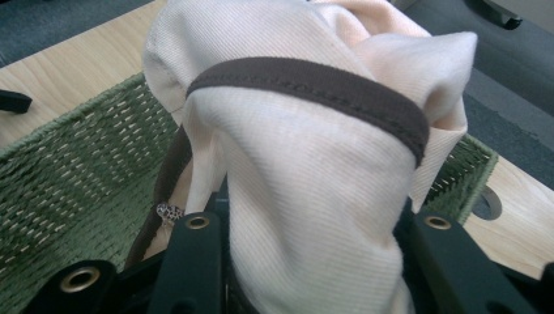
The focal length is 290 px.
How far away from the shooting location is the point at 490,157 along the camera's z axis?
22.9cm

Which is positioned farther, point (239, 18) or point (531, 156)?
point (531, 156)

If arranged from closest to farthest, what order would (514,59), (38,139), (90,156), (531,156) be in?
(38,139), (90,156), (531,156), (514,59)

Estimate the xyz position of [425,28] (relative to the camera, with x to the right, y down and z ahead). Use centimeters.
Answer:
(79.4, -68.5, 150.5)

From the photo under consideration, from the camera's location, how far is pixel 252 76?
0.065m

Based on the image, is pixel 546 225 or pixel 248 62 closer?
pixel 248 62

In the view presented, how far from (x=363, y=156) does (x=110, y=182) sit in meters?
0.285

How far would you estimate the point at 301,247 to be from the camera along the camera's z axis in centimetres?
5.8

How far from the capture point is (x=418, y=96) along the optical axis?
68 millimetres

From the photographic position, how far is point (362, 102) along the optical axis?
5.9cm

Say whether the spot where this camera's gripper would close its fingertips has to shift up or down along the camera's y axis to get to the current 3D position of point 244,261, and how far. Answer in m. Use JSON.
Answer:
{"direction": "down", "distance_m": 0.018}

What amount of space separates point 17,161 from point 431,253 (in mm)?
246

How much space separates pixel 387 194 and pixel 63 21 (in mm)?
1608

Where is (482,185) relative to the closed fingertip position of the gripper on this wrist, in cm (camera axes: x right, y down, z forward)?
(14.8, 1.5, 10.2)

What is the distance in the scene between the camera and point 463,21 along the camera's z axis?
1575 mm

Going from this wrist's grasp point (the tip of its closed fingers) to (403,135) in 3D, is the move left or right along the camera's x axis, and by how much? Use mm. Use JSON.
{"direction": "right", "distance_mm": 18}

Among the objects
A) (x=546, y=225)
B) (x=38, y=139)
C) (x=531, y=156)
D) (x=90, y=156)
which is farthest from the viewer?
(x=531, y=156)

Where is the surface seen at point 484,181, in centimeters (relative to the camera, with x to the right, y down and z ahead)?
(16.0, 1.9, 21.7)

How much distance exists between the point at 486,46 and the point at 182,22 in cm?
189.8

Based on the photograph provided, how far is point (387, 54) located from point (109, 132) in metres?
0.231

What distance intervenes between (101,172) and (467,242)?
280 mm

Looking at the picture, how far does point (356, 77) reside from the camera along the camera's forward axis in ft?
0.202

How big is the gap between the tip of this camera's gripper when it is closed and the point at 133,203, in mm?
238

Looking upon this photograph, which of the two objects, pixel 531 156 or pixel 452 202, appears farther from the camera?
pixel 531 156

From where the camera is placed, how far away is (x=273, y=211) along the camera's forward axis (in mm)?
62

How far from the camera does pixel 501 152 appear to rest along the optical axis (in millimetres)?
1172

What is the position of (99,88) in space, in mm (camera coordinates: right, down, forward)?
(-223, -86, 356)
